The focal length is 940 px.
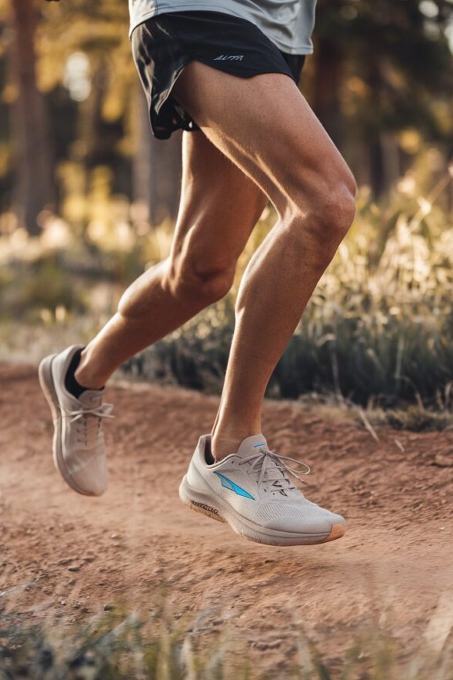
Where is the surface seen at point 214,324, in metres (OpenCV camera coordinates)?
(-0.06, -0.07, 4.52)

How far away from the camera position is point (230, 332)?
4375 mm

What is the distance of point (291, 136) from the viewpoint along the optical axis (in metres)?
2.24

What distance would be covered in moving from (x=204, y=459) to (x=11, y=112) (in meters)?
23.1

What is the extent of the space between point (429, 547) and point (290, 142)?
3.61 ft

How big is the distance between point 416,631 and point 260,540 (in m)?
0.60

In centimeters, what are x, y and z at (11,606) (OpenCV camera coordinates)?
(-53, 65, 231)

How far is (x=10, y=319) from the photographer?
7.16 metres

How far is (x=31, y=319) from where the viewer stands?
709cm

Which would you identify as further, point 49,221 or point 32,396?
point 49,221

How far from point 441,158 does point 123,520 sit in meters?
25.6

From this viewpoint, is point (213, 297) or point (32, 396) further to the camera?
point (32, 396)

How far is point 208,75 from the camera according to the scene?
7.55 ft

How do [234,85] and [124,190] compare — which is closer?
[234,85]

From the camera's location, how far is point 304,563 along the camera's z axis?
2473mm

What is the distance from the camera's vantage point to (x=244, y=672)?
1.67 metres

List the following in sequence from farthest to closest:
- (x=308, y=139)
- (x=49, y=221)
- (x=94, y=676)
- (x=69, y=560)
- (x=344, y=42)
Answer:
(x=49, y=221) > (x=344, y=42) > (x=69, y=560) > (x=308, y=139) > (x=94, y=676)

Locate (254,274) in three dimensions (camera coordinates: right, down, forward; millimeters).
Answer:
(71, -169, 2420)

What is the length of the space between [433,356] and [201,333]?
48.8 inches

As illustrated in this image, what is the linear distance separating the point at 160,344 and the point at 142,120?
628cm

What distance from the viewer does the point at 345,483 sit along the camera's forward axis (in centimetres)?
313

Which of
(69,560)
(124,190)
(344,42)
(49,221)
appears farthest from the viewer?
(124,190)

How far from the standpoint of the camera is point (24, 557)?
8.96 ft
